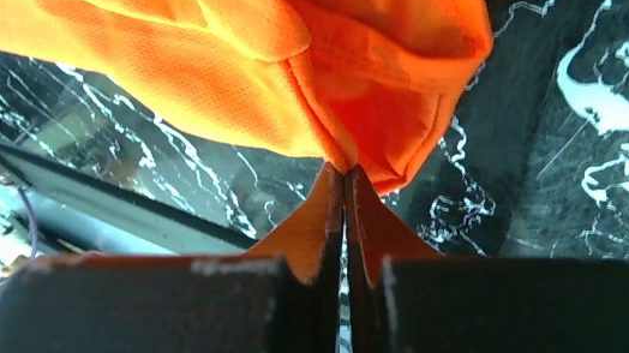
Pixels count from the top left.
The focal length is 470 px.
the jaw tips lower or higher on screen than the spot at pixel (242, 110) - lower
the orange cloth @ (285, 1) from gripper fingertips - 0.056 meters
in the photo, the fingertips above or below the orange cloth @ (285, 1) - below
